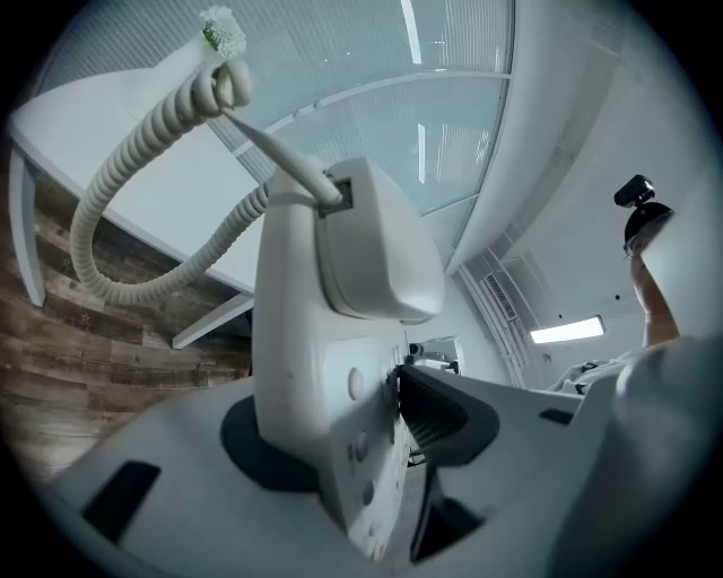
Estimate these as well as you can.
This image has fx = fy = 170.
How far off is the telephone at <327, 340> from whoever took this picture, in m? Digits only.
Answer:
0.048
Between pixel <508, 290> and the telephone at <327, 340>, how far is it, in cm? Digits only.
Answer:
413.7
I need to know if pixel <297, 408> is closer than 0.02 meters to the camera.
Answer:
no
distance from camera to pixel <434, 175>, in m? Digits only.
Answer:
1.081
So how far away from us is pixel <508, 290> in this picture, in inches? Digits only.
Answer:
113.3
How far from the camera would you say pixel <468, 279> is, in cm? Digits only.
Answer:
332.4
